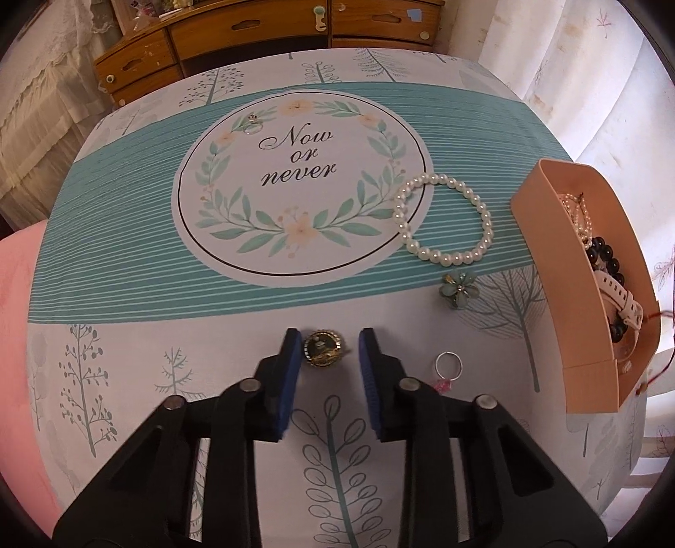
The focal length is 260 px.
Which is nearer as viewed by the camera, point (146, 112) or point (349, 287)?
point (349, 287)

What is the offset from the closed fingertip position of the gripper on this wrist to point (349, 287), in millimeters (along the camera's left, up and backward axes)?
(-11, 22, -11)

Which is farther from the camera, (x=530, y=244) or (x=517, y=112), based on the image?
(x=517, y=112)

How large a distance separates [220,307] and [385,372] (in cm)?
9.8

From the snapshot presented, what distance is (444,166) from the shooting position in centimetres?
17.8

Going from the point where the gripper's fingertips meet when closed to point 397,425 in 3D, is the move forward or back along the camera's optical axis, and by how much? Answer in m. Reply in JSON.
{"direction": "back", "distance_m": 0.065}

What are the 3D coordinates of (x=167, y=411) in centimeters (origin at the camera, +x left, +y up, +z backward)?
(5.3, -4.7, -6.1)

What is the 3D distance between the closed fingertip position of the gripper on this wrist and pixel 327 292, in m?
0.02

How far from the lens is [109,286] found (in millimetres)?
142

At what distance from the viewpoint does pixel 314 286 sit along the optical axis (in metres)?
0.14

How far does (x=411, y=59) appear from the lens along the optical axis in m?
0.27

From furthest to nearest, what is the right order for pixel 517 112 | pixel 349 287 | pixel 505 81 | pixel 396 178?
pixel 505 81 > pixel 517 112 > pixel 396 178 > pixel 349 287

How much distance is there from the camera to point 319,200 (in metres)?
0.17

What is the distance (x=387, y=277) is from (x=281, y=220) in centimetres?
7.4

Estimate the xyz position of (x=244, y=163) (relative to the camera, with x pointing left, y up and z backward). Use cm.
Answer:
(6.6, 7.8, -18.0)

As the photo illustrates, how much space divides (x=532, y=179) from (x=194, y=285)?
0.23m

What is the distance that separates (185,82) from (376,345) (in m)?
0.41

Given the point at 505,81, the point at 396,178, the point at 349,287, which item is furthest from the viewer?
the point at 505,81

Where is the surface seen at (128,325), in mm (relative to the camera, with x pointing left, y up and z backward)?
(135, -41, -131)

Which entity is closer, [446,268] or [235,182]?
[446,268]

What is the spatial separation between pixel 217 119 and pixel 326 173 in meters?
0.14

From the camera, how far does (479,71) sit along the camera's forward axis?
0.27 meters

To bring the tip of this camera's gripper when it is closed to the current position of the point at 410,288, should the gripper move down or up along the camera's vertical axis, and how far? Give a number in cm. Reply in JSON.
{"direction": "up", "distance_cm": 2.2}

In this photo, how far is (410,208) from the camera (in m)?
0.16

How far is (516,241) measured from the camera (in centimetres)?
15.2

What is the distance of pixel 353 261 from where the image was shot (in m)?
0.15

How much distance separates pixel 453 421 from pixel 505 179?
199 millimetres
